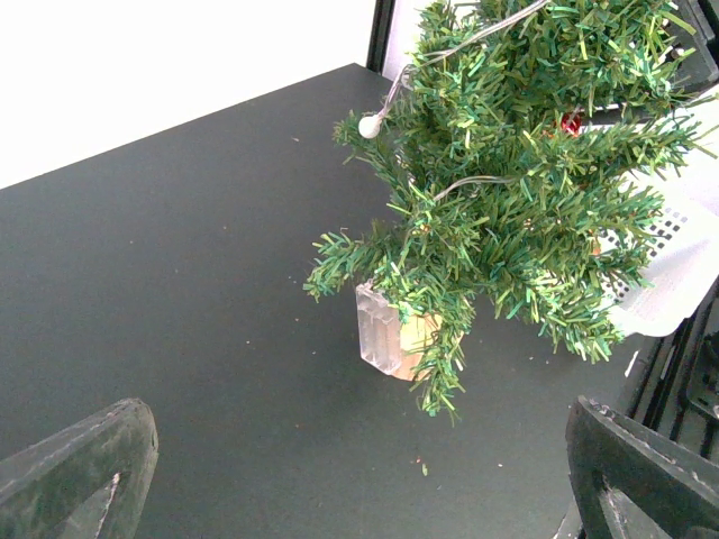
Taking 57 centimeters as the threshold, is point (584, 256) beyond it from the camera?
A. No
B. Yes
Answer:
A
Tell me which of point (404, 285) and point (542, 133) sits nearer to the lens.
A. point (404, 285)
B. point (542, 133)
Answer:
B
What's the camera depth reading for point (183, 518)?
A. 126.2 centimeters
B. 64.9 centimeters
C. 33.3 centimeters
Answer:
C
